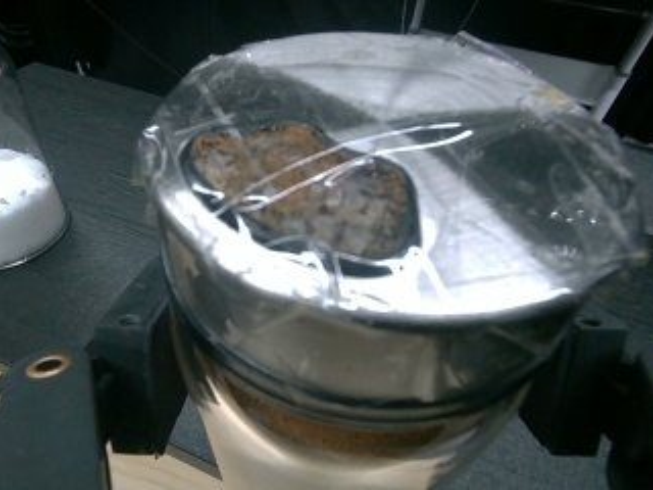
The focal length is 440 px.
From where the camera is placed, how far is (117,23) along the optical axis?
1356 mm

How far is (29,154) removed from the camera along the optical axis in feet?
0.612

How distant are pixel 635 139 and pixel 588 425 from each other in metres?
2.271

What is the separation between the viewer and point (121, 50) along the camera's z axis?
1447 millimetres

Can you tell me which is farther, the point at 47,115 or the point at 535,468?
the point at 47,115

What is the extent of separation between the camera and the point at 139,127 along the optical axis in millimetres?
286

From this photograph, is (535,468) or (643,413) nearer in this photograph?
(643,413)

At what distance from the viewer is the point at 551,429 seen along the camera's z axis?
0.078 m

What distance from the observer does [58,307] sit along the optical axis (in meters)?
0.180

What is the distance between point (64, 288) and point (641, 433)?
0.660 ft

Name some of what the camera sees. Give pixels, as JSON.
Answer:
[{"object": "brown-filled jar", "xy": [376, 254]}]

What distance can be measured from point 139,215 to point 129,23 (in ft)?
4.725

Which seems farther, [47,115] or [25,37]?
[25,37]

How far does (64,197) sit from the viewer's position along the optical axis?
23.0cm

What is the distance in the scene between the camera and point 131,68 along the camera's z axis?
150.2 cm

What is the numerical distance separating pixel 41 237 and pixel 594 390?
21.6 cm

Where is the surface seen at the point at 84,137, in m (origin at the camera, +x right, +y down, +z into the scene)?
(-0.155, -0.069, 0.272)

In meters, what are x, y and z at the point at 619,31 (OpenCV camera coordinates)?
(0.980, -0.717, 1.551)
